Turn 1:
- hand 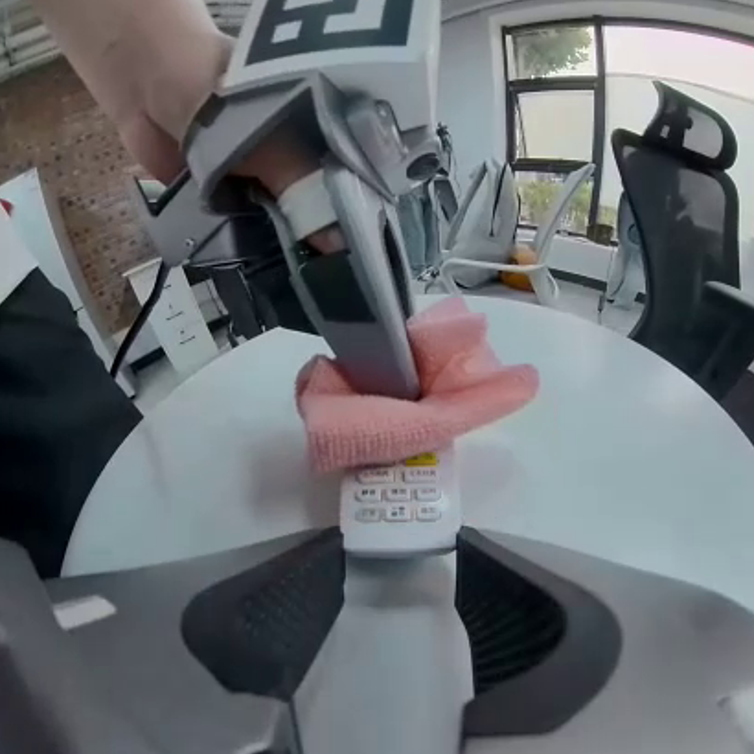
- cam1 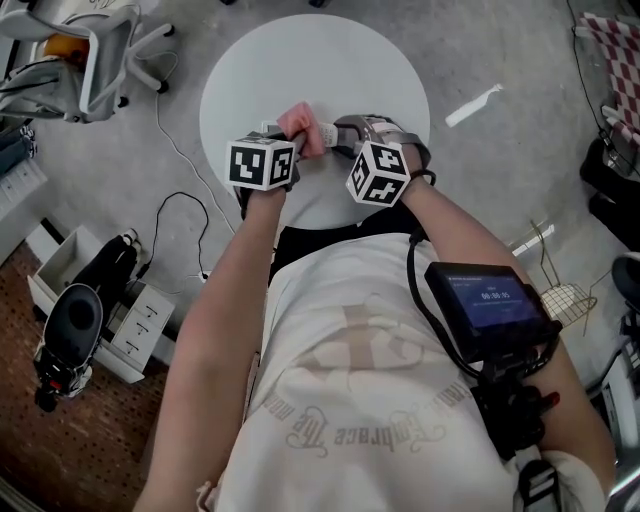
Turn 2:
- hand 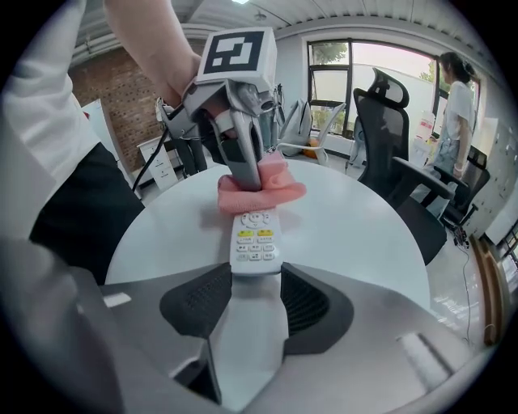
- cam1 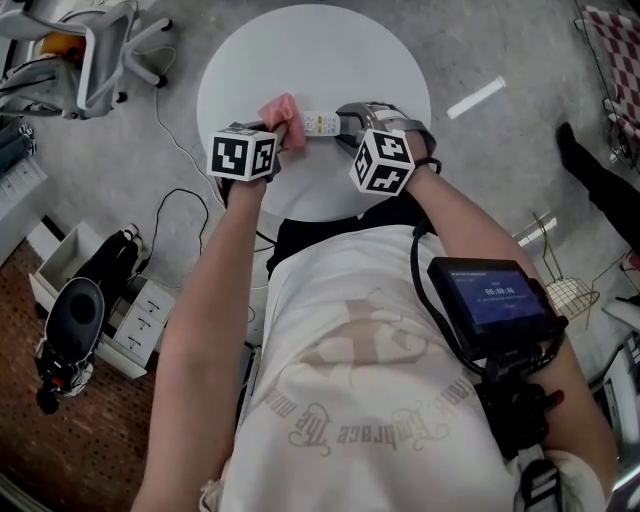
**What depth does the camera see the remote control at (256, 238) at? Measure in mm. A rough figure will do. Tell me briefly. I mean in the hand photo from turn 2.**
Close to 109 mm.

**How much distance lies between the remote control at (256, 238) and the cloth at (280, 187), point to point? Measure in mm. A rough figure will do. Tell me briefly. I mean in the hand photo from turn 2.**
Straight line: 71 mm.

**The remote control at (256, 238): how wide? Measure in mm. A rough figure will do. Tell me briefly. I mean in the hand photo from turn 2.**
roughly 45 mm

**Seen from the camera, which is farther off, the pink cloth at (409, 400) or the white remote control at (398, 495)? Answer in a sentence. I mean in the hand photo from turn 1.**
The more distant is the pink cloth.

